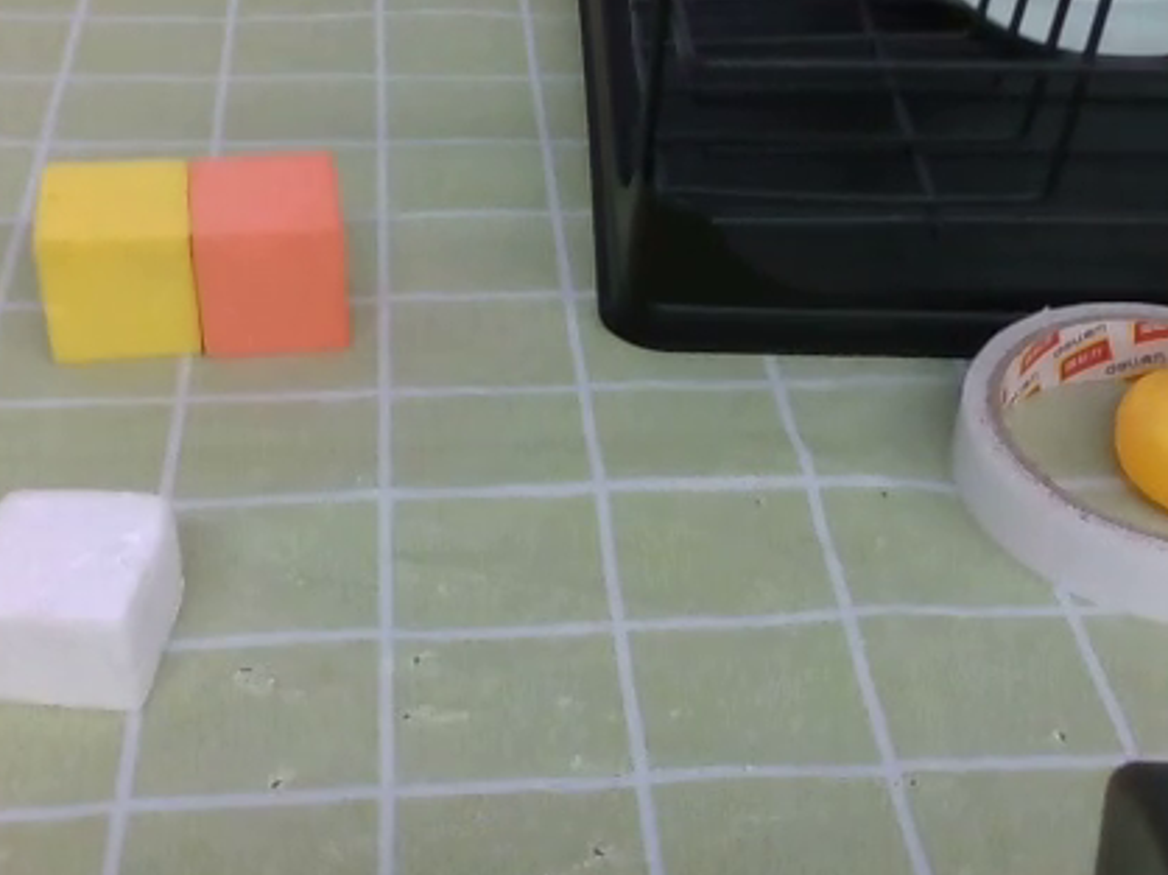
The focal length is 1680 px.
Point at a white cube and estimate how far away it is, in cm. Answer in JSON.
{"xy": [71, 594], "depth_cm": 33.4}
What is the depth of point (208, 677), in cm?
35.0
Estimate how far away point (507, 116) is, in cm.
55.3
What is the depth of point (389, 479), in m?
0.40
